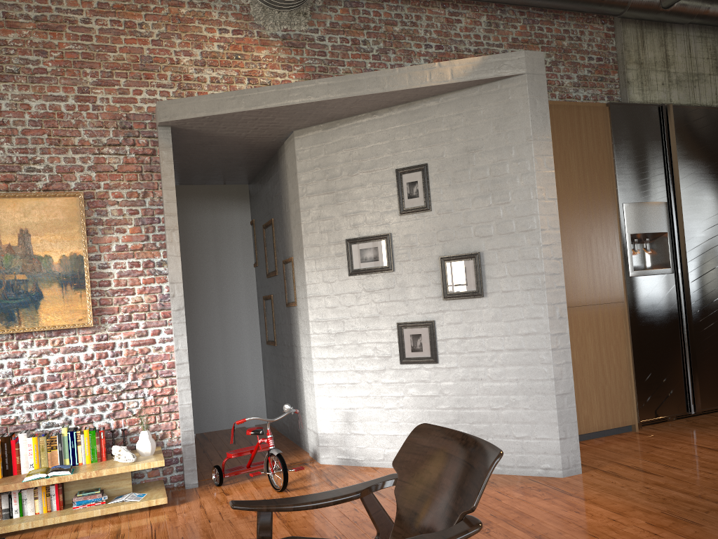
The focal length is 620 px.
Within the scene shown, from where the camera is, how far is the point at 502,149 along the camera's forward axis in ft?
15.2

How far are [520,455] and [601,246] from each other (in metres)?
2.15

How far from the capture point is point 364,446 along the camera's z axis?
5.24 m

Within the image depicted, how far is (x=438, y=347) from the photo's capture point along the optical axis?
492 centimetres

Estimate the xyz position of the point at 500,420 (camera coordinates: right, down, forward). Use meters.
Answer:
(1.07, 0.98, 4.69)

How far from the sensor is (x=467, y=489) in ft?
7.65

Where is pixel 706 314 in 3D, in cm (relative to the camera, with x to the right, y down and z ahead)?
(336, 24, 601)

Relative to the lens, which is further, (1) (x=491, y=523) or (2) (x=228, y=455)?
(2) (x=228, y=455)

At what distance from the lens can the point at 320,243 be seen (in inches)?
213

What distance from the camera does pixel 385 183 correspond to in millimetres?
5106

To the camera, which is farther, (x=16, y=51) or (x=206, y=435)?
(x=206, y=435)

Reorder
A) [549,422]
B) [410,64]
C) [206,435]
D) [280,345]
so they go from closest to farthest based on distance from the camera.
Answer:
[549,422] → [410,64] → [280,345] → [206,435]

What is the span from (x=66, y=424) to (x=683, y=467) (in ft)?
15.3

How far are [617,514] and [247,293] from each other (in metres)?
5.06

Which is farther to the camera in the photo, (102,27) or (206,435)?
(206,435)

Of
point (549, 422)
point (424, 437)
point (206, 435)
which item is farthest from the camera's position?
point (206, 435)

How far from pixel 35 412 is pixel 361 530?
2755mm

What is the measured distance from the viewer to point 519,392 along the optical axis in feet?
15.2

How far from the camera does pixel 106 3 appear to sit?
5106 millimetres

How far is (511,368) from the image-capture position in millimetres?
4646

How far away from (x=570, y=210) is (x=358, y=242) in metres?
1.93

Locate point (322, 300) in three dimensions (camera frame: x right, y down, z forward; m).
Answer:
(-0.31, 0.09, 5.41)

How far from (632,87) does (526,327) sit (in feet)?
12.7
